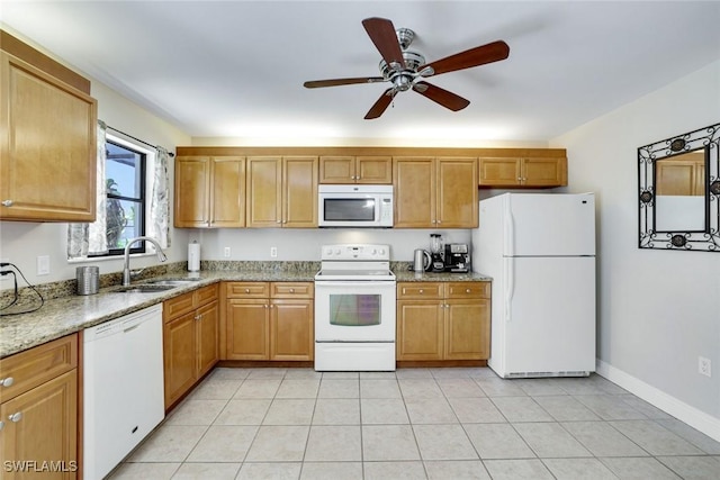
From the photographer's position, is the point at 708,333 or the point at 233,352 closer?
the point at 708,333

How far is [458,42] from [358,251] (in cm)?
220

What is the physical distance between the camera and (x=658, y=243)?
249 centimetres

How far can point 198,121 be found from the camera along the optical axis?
328cm

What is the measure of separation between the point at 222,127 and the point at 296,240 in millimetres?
1440

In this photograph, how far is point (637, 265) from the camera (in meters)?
2.69

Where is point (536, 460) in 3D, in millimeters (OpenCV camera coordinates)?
(1036, 1298, 1914)

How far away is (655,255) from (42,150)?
400cm

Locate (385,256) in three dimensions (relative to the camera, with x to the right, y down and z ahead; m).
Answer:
(0.28, 0.19, 3.62)

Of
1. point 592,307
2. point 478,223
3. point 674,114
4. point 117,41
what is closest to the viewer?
point 117,41

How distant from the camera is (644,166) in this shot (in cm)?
262

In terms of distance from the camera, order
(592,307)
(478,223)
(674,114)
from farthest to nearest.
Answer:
(478,223) → (592,307) → (674,114)

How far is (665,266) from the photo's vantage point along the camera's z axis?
2.45 metres

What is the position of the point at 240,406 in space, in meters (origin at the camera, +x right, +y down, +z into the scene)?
(-0.93, 1.29, 2.51)

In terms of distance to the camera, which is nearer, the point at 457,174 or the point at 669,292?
the point at 669,292

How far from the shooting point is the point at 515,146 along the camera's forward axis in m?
3.86

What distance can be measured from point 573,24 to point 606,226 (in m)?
1.96

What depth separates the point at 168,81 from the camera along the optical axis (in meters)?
2.44

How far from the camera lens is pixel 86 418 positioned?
155 cm

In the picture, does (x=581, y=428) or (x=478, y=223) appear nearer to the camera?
(x=581, y=428)

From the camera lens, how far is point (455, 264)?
3607 millimetres

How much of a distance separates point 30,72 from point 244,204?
80.8 inches

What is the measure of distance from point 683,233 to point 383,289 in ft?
7.57
